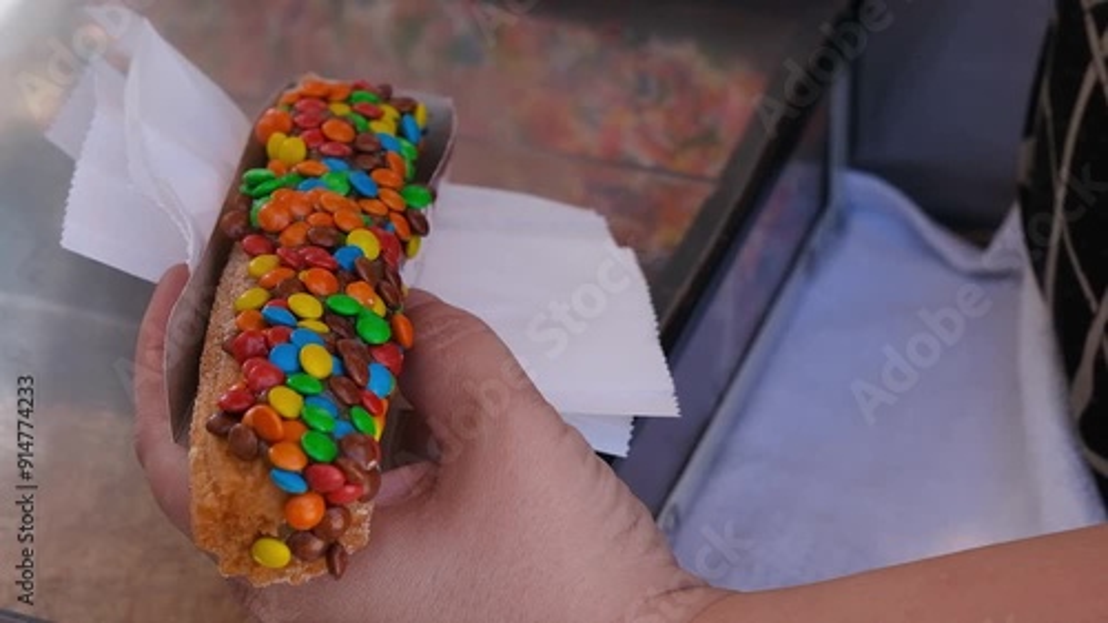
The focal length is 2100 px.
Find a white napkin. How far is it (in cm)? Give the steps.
Pixel: (464, 258)
Edges: (60, 116), (663, 360)
Size in pixels = sqrt((663 - 60)**2 + (360 - 116)**2) = 650 px
True size ~ 18.0 cm
Distance from the camera = focal length * true size / size in pixels = 2100 * 18.0 / 650 = 58.2 cm
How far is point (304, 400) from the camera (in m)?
0.483
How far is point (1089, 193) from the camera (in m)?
0.622
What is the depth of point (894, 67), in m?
0.835
